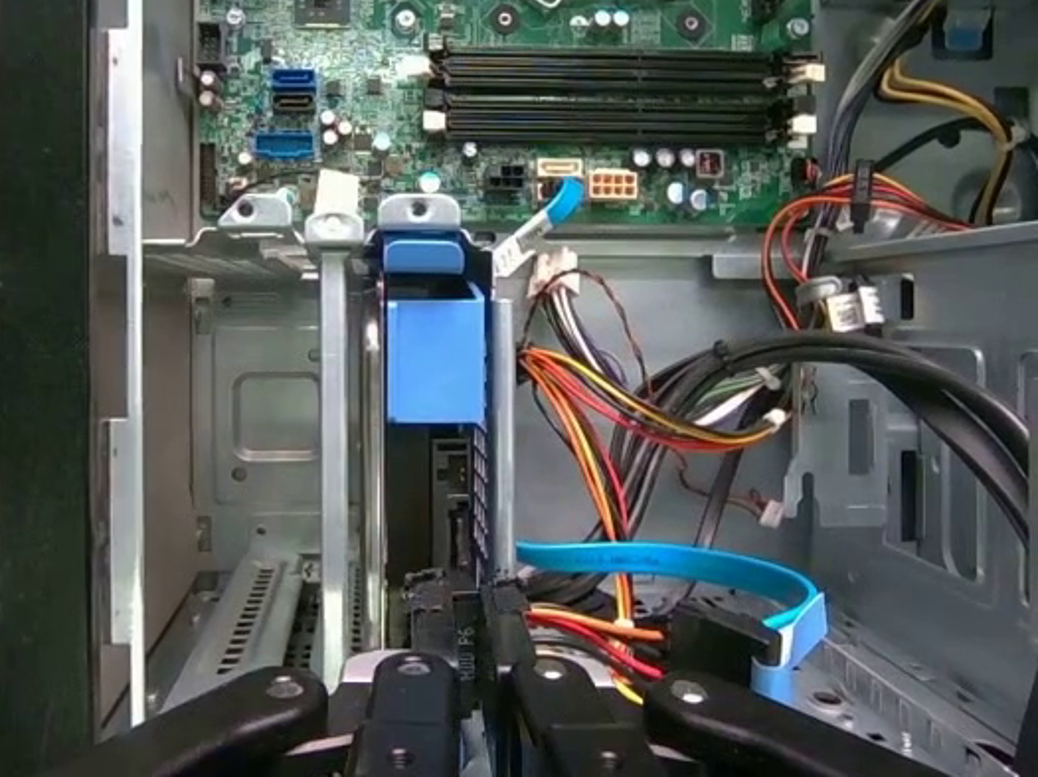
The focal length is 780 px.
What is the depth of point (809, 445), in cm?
27.2
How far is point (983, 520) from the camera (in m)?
0.23
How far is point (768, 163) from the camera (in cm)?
31.6
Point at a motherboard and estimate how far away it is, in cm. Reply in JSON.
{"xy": [481, 16], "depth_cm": 31.0}
